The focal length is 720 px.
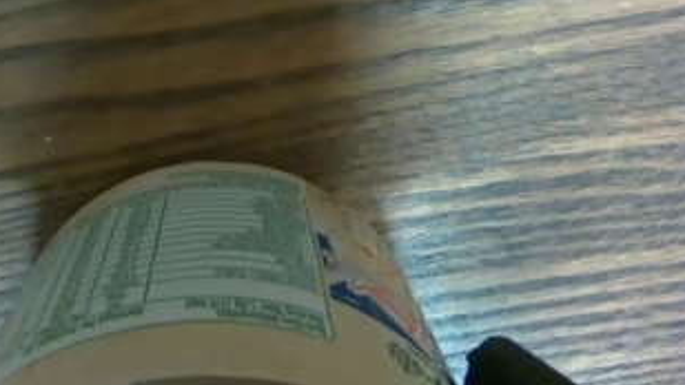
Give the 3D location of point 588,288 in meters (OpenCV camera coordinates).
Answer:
(0.043, 0.017, 0.140)

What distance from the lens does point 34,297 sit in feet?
0.29

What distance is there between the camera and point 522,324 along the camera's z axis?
5.53 inches

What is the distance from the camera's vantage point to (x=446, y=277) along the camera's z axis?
0.441 ft

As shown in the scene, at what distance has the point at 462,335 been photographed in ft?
0.46

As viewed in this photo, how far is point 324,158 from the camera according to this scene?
0.12m

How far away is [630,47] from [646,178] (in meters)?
0.02

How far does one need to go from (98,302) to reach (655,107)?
9.6 cm

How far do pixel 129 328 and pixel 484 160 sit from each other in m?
0.07

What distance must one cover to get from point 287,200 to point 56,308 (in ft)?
0.12

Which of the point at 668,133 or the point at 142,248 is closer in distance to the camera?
the point at 142,248

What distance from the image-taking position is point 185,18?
4.29 inches

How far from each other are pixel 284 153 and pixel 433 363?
1.79 inches

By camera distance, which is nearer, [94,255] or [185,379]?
[185,379]

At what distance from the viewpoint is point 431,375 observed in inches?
3.38

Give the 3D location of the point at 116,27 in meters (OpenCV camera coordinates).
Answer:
(-0.036, -0.026, 0.108)

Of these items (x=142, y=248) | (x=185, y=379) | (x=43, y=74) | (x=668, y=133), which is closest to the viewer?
(x=185, y=379)

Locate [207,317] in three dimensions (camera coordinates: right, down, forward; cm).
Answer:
(-1.4, 1.3, 7.4)

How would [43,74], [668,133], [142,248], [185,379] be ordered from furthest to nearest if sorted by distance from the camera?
[668,133], [43,74], [142,248], [185,379]

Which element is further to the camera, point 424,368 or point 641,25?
point 641,25

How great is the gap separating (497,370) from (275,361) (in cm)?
3.4

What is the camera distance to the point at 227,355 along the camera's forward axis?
6.9 cm

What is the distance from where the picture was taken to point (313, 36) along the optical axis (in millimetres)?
114
